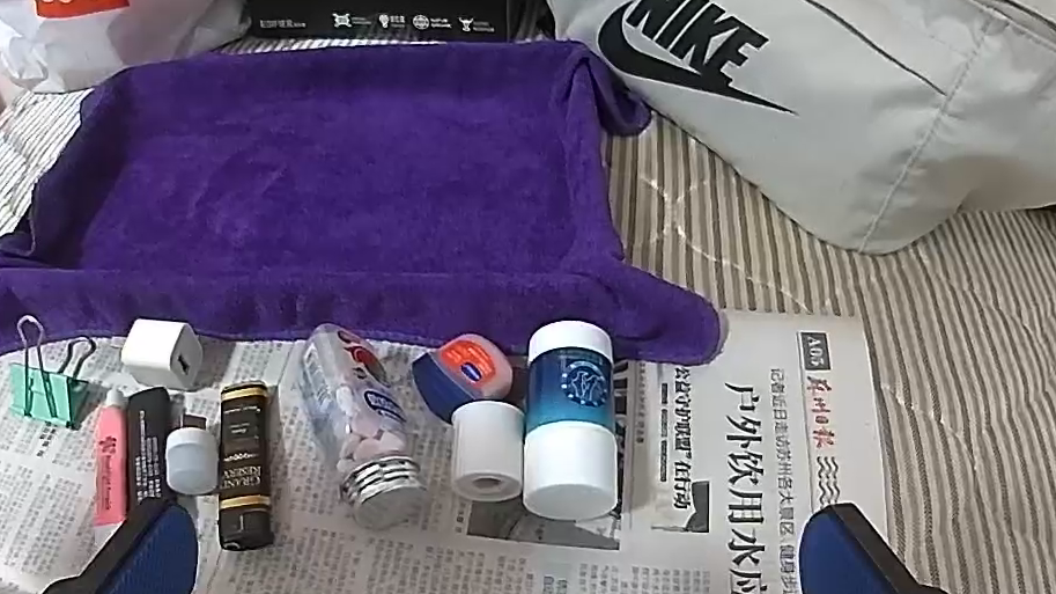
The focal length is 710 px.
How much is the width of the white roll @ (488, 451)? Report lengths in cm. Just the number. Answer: 3
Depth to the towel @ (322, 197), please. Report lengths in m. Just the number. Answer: 0.40
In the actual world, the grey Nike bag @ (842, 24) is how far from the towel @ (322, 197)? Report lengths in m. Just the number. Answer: 0.30
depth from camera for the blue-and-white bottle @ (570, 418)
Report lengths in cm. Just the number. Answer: 27
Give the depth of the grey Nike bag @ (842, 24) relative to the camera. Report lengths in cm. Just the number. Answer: 30
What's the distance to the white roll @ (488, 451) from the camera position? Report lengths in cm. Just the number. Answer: 27
